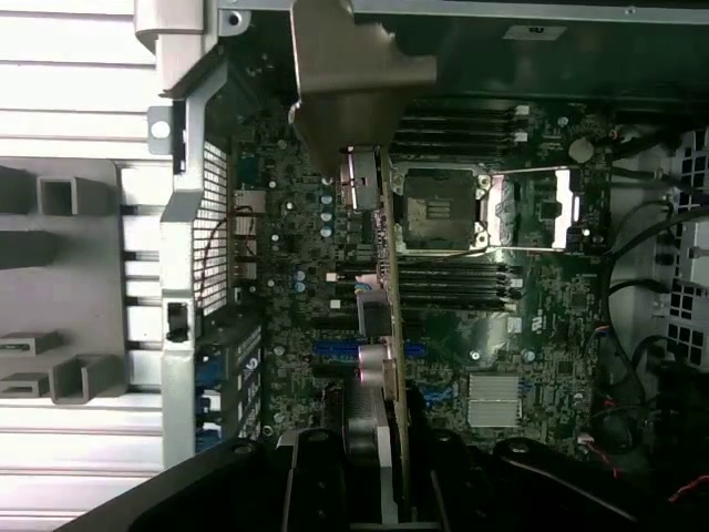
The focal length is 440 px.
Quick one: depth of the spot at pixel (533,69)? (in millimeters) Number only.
294
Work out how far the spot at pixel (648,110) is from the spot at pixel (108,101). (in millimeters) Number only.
453
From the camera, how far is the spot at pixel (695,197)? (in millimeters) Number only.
344
